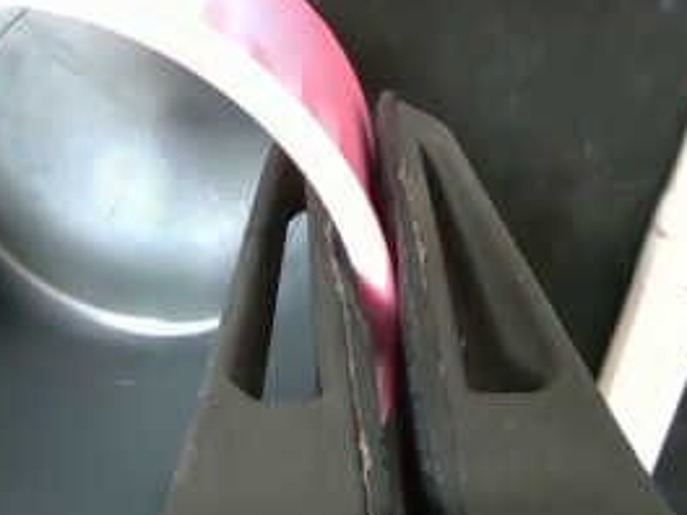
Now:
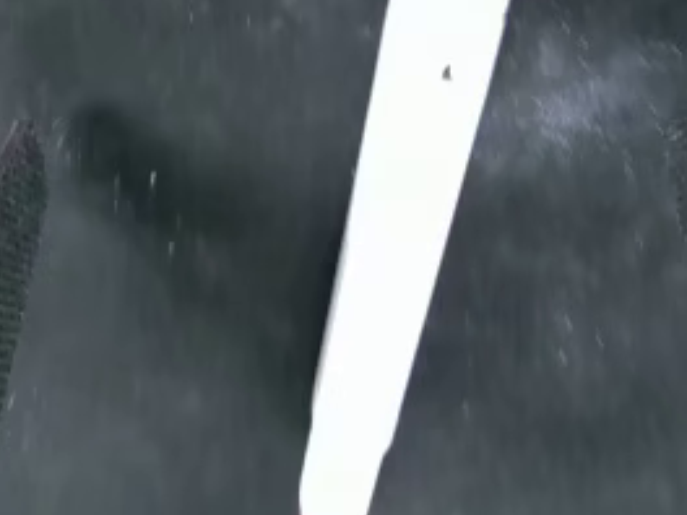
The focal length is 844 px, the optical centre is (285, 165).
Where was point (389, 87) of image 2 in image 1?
[648, 291]
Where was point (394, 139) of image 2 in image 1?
[649, 326]
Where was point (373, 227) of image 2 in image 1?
[626, 389]
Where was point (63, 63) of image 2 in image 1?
hidden
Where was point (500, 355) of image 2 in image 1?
out of view
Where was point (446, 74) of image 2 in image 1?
out of view
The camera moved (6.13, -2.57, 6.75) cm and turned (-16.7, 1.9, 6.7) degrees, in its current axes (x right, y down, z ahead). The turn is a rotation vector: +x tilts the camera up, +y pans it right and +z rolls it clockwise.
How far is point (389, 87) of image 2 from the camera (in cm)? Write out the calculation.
Same point in image 1: (648, 291)
Lens distortion: small
With the camera's turn undone = (648, 291) rotated by (16.7, -1.9, -6.7) degrees = (615, 2)
Shift in x = 615 − 389 = 226 px
Pixels from centre = 615 − 285 = 330 px
Depth = (focal length × move right − pixels from centre × move ahead) / shift = (844 × 6.13 − 330 × 6.75) / 226 = (5173.72 − 2227.5) / 226 = 2946.22 / 226 = 13.0 cm
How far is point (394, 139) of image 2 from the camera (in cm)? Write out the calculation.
Same point in image 1: (649, 326)
Lens distortion: small
With the camera's turn undone = (649, 326) rotated by (16.7, -1.9, -6.7) degrees = (616, 37)
Shift in x = 616 − 394 = 222 px
Pixels from centre = 616 − 285 = 331 px
Depth = (focal length × move right − pixels from centre × move ahead) / shift = (844 × 6.13 − 331 × 6.75) / 222 = (5173.72 − 2234.25) / 222 = 2939.47 / 222 = 13.2 cm
